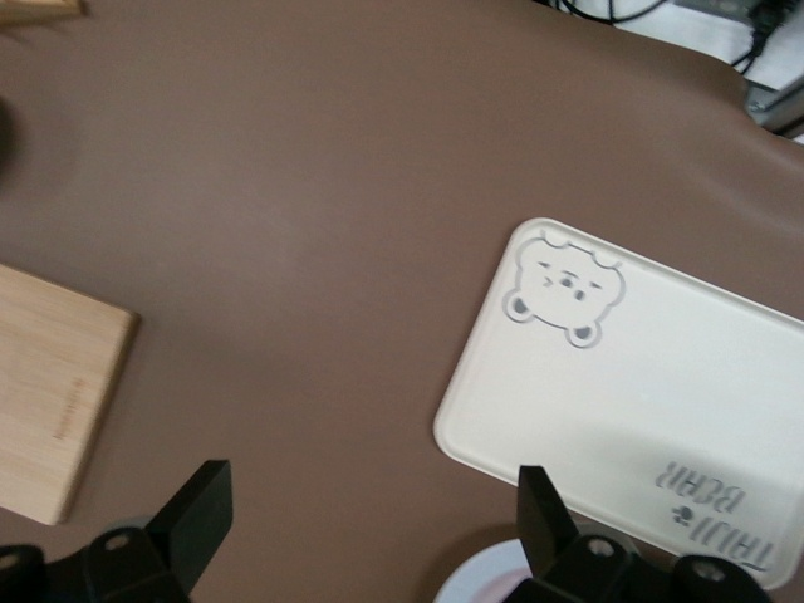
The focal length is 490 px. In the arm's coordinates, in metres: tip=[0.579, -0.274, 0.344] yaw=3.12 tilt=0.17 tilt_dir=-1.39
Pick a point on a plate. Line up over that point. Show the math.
Plate: at (484, 581)
Spot straight below the gripper: (409, 392)
Gap right in the image ~ 0.070 m
Gap up in the image ~ -0.182 m
Image right, in the arm's axes = (cos(yaw), sin(yaw)) = (cos(3.12), sin(3.12)) = (-1.000, 0.022)
Image up, in the arm's axes = (-sin(yaw), cos(yaw)) = (-0.022, -1.000)
Move = gap right * image right + gap up * image up = 0.070 * (-1.000, 0.022) + (-0.182) * (-0.022, -1.000) = (-0.066, 0.184) m
Goal = tip + move = (0.579, -0.274) + (-0.066, 0.184) = (0.513, -0.090) m
Length of the move = sqrt((-0.066)**2 + 0.184**2) = 0.195 m
Lined up before moving (within 0.02 m)? 0.195 >= 0.02, so no
